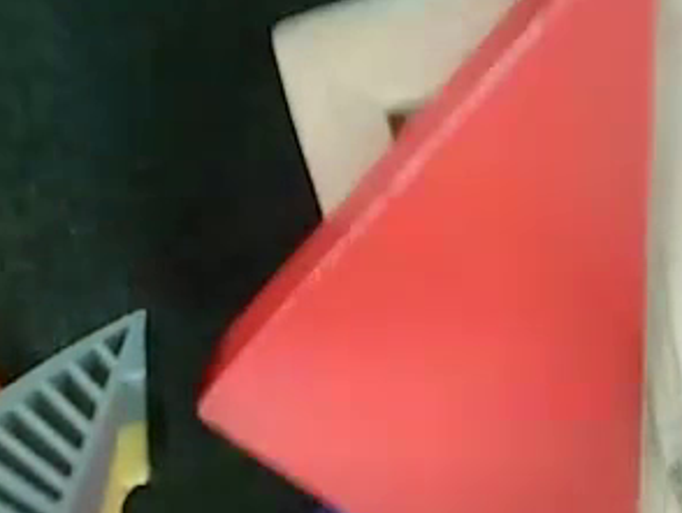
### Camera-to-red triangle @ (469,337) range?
around 11.5 centimeters

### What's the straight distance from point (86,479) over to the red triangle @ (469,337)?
around 4.2 centimeters

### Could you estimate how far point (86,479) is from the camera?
around 9.8 centimeters

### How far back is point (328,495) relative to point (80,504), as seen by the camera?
around 2.2 centimeters

